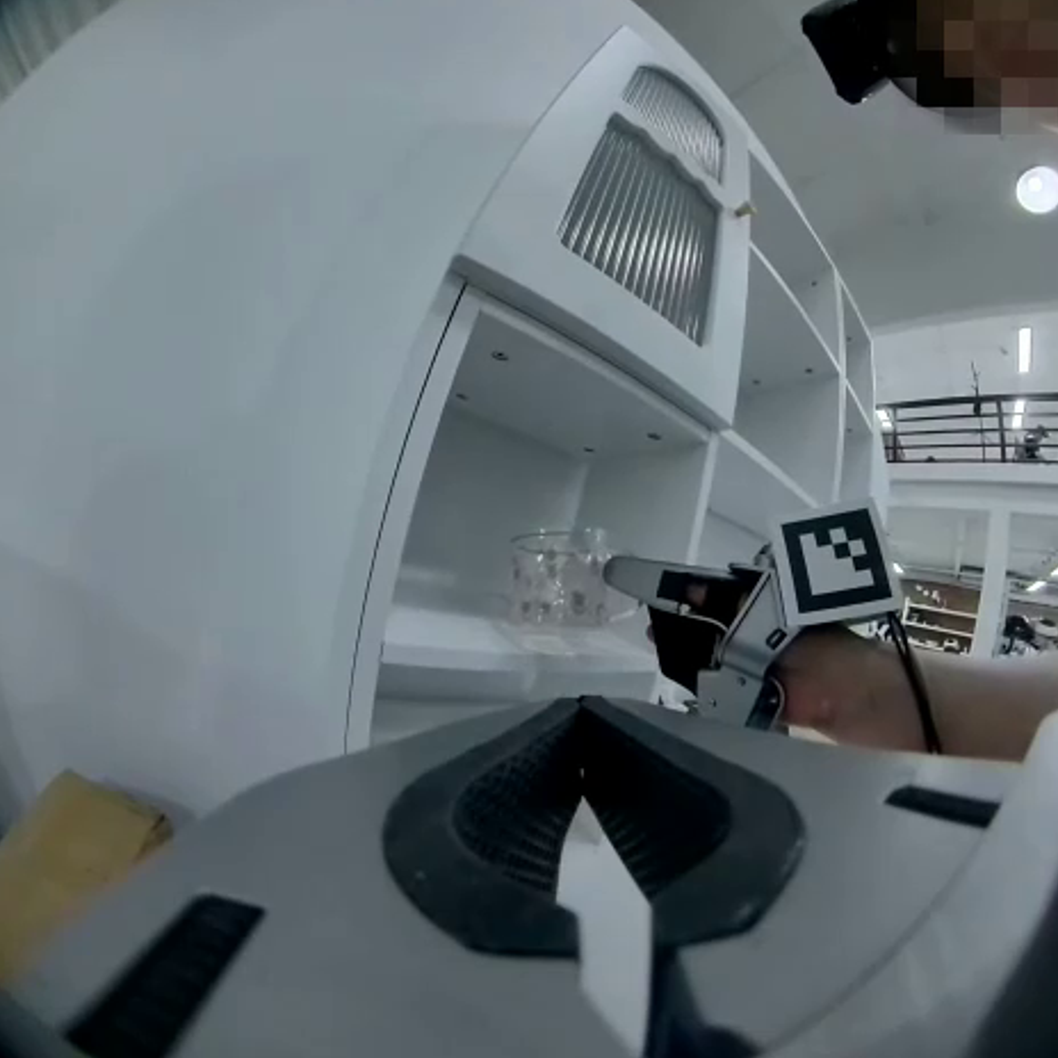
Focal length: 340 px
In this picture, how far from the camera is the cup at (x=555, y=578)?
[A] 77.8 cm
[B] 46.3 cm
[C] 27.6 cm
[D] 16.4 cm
C
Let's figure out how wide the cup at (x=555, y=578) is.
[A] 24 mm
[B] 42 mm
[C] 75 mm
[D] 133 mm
C
